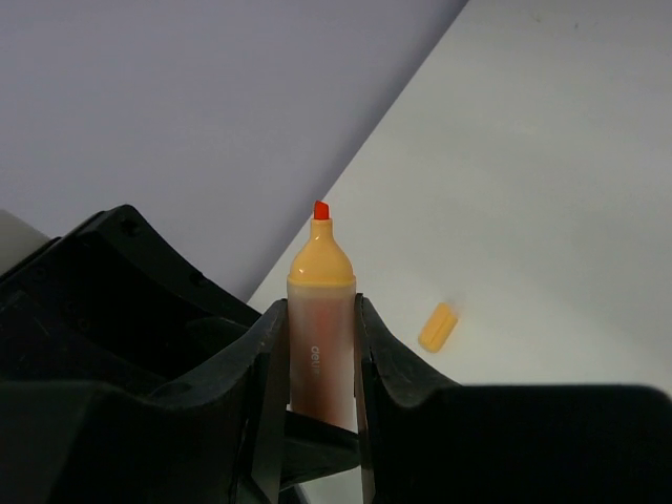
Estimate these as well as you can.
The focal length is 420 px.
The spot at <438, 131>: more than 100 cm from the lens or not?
No.
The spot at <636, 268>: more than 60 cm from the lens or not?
No.
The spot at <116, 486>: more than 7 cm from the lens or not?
No.
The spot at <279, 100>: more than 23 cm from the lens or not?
Yes.
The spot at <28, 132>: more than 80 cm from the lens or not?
No.
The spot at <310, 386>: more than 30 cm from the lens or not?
No.
